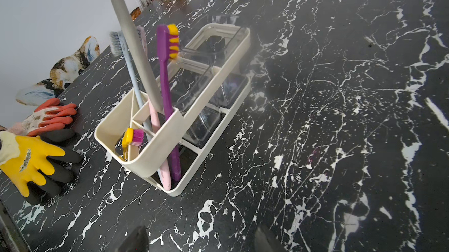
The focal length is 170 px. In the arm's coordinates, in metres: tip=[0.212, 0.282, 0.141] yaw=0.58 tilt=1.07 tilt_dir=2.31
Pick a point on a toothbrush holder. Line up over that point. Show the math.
Toothbrush holder: at (159, 140)
Going straight down, the gripper lands at: (232, 246)
Gap right in the image ~ -0.054 m
Gap up in the image ~ 0.083 m
Image right, in the arm's axes = (cos(yaw), sin(yaw)) = (cos(0.58), sin(0.58)) = (0.836, 0.548)
Image up, in the arm's axes = (-sin(yaw), cos(yaw)) = (-0.548, 0.836)
Move = gap right * image right + gap up * image up = -0.054 * (0.836, 0.548) + 0.083 * (-0.548, 0.836) = (-0.091, 0.040) m
Target = tip + move = (0.212, 0.282) + (-0.091, 0.040) = (0.121, 0.322) m
Length of the move = sqrt((-0.091)**2 + 0.040**2) = 0.099 m
Lined up to begin with (within 0.02 m)? 0.099 >= 0.02, so no
